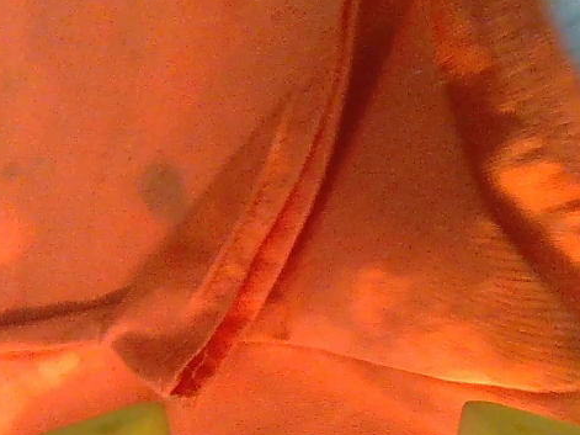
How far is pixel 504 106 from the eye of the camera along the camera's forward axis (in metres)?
0.12

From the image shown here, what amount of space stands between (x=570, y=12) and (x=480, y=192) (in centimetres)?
4.8

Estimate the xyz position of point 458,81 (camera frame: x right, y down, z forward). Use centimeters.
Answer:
(4.4, -3.5, 12.7)

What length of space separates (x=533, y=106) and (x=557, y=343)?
2.40 inches

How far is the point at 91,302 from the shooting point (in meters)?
0.22

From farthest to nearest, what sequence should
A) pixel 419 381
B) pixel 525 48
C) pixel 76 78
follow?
pixel 76 78 > pixel 419 381 > pixel 525 48

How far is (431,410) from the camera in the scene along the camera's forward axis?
0.15m

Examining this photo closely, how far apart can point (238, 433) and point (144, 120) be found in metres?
0.12

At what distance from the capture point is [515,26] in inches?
4.65

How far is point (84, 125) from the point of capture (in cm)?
20.0

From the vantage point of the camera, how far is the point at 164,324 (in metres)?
0.16

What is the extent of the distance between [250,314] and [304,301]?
19 millimetres

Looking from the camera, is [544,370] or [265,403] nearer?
[544,370]

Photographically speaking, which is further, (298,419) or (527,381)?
(298,419)

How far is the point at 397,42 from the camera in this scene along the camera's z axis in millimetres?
133

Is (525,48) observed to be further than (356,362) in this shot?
No

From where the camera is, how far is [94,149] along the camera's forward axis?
0.657 ft

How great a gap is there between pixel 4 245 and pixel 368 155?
0.19 m

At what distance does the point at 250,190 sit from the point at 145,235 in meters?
0.06

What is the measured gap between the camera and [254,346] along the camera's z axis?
17.4 cm

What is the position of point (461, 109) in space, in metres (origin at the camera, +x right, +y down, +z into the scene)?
(0.045, -0.029, 0.128)

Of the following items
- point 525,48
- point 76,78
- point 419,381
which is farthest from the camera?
point 76,78

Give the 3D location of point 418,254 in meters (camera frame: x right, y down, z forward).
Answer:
(0.037, 0.011, 0.138)
